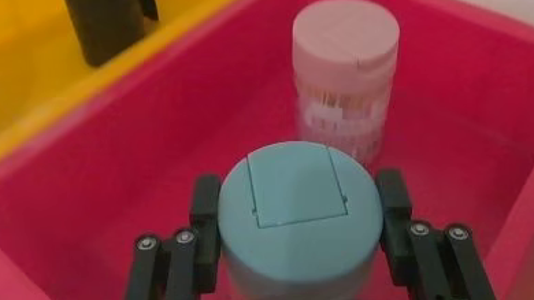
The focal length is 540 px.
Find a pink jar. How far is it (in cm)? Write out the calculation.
Location: (347, 37)
Opposite edges: (295, 74), (391, 84)
Apparent size = √((391 - 295)² + (84 - 74)²) = 97 px
True size ≈ 4.4 cm
Distance = focal length · true size / apparent size = 540 · 4.4 / 97 = 24.5 cm
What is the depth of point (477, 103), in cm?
29.7
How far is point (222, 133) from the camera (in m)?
0.309
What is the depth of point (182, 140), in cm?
28.8
